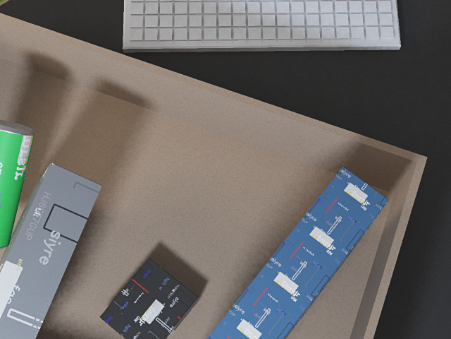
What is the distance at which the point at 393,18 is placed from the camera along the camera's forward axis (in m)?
1.030

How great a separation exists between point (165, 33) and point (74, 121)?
0.163 metres

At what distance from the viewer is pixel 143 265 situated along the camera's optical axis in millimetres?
907

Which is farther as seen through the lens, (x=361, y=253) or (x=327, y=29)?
(x=327, y=29)

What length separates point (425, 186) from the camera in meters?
0.971

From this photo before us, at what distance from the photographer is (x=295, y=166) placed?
975 mm

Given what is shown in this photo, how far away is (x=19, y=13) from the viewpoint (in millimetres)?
1044

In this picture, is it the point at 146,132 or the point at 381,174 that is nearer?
the point at 381,174

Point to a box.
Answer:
(150, 305)

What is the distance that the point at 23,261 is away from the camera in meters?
0.778

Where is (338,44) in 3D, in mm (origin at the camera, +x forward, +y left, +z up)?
(1017, -145, 161)

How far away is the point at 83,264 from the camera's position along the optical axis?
935mm

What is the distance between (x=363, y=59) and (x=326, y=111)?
8.9cm

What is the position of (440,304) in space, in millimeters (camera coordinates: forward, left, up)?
(925, -251, -157)

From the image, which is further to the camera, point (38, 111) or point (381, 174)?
point (38, 111)

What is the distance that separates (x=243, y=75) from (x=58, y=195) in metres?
0.325

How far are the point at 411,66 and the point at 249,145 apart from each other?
0.238 metres

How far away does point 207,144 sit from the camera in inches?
38.74
